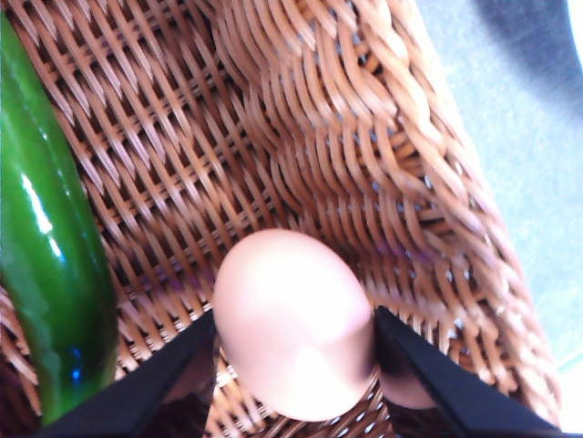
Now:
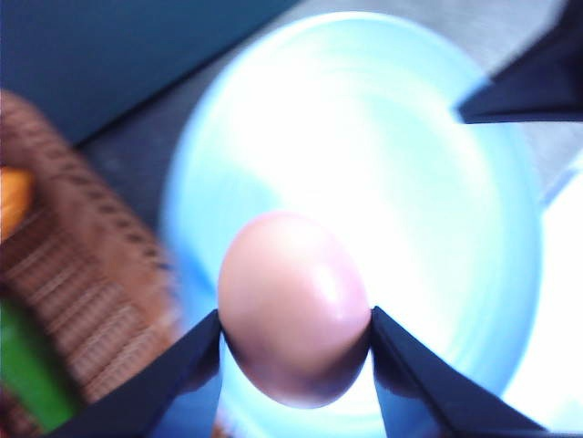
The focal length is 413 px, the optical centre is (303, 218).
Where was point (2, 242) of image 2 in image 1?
out of view
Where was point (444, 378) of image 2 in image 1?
on the gripper
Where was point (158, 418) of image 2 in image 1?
on the gripper
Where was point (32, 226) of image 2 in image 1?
out of view
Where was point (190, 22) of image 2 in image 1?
out of view
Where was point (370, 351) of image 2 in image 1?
on the gripper
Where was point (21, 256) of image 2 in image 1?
out of view
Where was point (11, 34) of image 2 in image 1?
out of view
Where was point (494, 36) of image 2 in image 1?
out of view
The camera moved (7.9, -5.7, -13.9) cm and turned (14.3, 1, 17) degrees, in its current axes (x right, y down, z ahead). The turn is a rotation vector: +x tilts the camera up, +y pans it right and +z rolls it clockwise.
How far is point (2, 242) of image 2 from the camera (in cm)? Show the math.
In image 1: out of view, so can't triangulate
Depth by eye ≈ 26.4 cm
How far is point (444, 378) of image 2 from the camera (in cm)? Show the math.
In image 1: it moves with the camera, so can't triangulate
Depth by eye ≈ 8.4 cm
